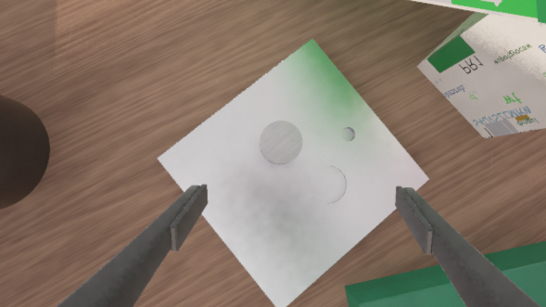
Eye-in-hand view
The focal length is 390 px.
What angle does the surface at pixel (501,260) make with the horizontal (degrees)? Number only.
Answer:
90
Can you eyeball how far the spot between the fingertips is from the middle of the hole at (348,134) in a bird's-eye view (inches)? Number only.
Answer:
2.2
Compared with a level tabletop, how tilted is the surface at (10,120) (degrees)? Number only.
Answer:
88
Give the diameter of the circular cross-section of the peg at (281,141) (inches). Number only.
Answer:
1.0
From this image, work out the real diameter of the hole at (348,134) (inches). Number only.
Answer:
0.4
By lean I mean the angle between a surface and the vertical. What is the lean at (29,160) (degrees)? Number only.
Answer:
2
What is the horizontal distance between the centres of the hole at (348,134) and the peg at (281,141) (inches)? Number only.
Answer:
1.9
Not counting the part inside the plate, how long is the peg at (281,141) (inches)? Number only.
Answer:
1.0
